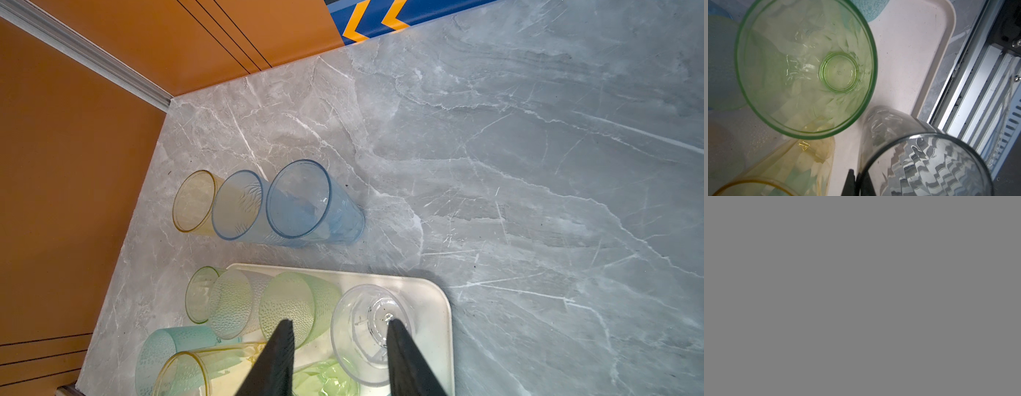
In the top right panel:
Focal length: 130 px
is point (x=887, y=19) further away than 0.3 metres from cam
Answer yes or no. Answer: No.
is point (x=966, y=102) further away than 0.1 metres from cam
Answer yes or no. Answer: Yes.
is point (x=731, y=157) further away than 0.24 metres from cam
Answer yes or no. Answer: No.
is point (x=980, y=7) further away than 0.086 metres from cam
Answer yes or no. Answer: Yes.
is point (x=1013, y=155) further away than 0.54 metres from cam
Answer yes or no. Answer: No.
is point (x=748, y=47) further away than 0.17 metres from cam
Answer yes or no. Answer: No.
